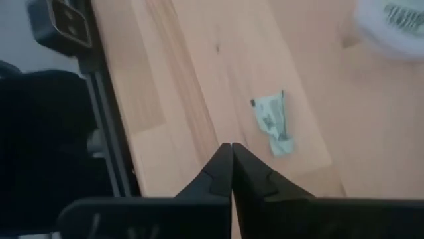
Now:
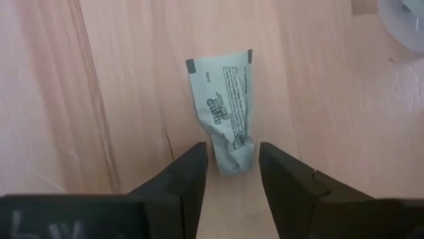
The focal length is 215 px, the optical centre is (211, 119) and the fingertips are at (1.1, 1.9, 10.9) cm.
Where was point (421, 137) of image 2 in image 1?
out of view
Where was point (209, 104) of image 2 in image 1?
[264, 120]
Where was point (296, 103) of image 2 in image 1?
[315, 111]
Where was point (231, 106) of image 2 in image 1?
[275, 120]
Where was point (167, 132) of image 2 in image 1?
[246, 141]
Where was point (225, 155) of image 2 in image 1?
[275, 146]
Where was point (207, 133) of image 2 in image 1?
[265, 135]
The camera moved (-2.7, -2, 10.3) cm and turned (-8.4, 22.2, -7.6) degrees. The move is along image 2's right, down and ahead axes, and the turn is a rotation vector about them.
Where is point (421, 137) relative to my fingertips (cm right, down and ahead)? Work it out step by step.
In image 1: out of view, so can't triangulate
Depth by eye ~ 13.0 cm
Right of the camera = (x - centre x) * depth / focal length = (421 - 211) * 13.0 / 215 = 12.7 cm
Down from the camera = (y - centre y) * depth / focal length = (137 - 119) * 13.0 / 215 = 1.1 cm
From the fingertips = (right, down, depth) - fingertips = (12.7, 1.1, 13.0) - (1.1, 1.9, 10.9) = (11.6, -0.8, 2.1) cm
Between the fingers? no
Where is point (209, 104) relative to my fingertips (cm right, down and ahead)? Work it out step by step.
In image 1: (264, 120)
Lens distortion: small
Corrected for the turn = (264, 120) rotated by (8.4, -22.2, 7.6) degrees = (181, 90)
Parallax in x = 181 - 209 = -28 px
Pixels from centre = 181 - 211 = -30 px
Depth = (focal length * move right - pixels from centre * move ahead) / parallax = (215 * (-2.7) - (-30) * 10.3) / (-28) = (-580.5 - (-309)) / (-28) = -271.5 / (-28) = 9.7 cm
Right of the camera = (x - centre x) * depth / focal length = (209 - 211) * 9.7 / 215 = -0.1 cm
Down from the camera = (y - centre y) * depth / focal length = (104 - 119) * 9.7 / 215 = -0.7 cm
From the fingertips = (right, down, depth) - fingertips = (-0.1, -0.7, 9.7) - (1.1, 1.9, 10.9) = (-1.2, -2.6, -1.2) cm
Between the fingers? no
